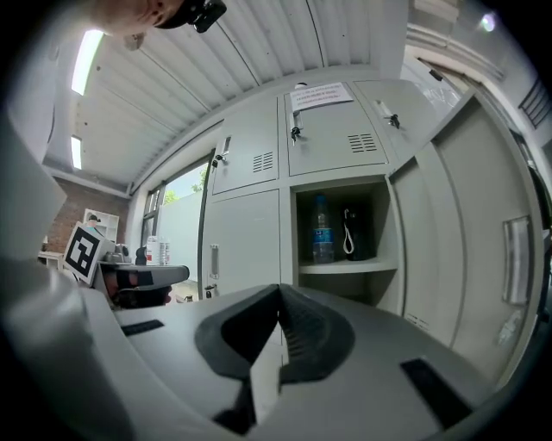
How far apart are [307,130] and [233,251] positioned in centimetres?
42.8

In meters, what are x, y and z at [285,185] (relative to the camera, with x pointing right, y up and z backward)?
(0.020, 0.094, -0.340)

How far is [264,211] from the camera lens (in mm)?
349

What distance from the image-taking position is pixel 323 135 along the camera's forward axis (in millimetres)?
326

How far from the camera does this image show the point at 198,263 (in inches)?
54.62

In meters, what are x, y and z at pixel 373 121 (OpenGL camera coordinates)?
(0.280, 0.294, -0.276)

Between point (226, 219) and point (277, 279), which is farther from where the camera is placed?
point (226, 219)

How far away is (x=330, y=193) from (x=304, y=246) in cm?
20.4

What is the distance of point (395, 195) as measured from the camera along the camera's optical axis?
0.761 feet

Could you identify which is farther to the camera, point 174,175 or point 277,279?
point 174,175

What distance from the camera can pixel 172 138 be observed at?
1.633 m

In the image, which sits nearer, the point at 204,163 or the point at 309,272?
the point at 309,272

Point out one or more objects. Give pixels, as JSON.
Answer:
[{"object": "water bottle", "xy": [321, 228]}]

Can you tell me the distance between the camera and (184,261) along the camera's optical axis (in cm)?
160.6

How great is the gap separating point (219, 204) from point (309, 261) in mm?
352

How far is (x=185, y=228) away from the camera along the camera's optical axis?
1.710 metres

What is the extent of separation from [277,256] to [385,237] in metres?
0.314

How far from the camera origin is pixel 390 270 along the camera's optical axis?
0.278 meters
